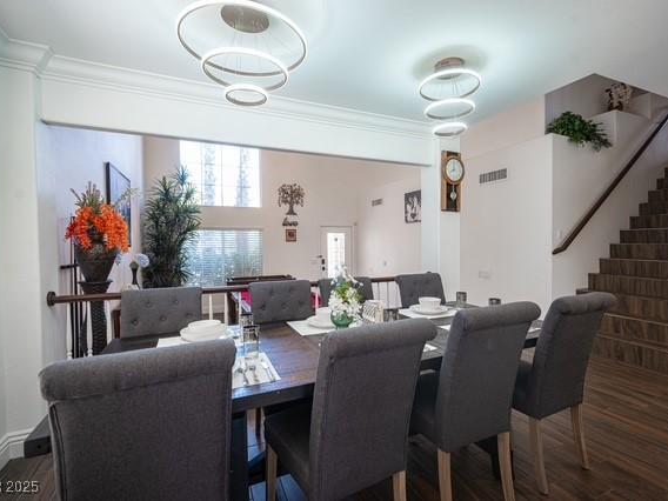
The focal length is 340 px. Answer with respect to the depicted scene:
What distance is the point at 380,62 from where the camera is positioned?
2.42m

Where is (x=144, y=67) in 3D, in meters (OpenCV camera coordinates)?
(-1.35, -1.31, 2.51)

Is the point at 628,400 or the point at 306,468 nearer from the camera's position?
the point at 306,468

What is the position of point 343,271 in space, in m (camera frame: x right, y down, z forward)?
(0.06, 0.12, 2.01)

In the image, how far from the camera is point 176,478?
106cm

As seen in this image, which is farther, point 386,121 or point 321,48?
point 386,121

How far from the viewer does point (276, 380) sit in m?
1.39

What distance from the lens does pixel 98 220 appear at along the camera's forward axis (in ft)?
7.74

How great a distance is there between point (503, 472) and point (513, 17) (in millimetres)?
2423

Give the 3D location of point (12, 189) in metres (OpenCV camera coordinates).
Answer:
(-1.99, -0.38, 2.20)

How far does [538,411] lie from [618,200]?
4.45 m

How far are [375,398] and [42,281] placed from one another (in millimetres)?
2307

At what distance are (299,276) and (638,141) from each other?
6.39 m

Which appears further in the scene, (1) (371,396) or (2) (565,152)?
(2) (565,152)

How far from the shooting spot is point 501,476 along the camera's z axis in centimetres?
170

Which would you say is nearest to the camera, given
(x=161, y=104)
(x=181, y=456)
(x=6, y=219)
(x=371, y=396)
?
(x=181, y=456)

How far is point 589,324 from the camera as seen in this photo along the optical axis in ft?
5.83

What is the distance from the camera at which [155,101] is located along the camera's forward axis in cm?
267

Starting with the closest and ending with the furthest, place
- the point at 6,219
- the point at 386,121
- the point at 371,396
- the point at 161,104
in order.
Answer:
the point at 371,396 < the point at 6,219 < the point at 161,104 < the point at 386,121

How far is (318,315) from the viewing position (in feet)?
7.45

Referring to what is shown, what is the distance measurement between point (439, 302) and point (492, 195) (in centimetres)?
302

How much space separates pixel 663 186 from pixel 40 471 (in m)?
7.54

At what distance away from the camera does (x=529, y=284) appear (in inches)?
174
